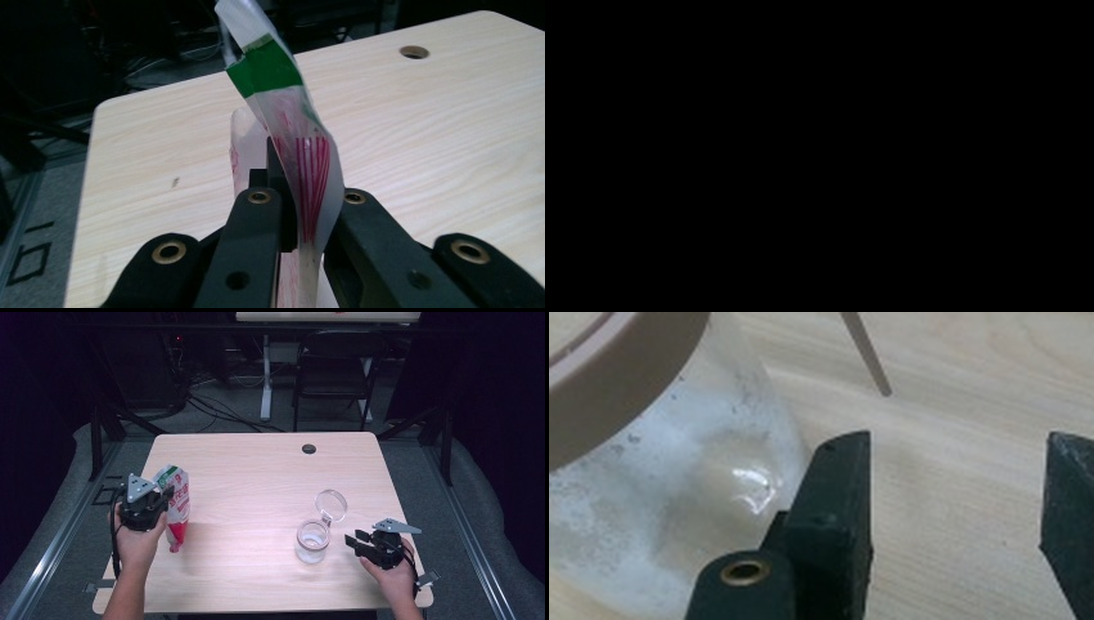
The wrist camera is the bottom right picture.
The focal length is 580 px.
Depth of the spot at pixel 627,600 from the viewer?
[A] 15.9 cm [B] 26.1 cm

A

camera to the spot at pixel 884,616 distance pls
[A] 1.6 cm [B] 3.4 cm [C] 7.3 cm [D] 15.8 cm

D

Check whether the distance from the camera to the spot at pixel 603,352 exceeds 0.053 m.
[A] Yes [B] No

A

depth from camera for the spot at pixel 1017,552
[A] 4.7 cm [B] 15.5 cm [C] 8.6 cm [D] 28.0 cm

B

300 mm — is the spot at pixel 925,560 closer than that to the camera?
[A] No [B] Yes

B

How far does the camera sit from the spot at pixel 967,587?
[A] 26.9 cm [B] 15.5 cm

B

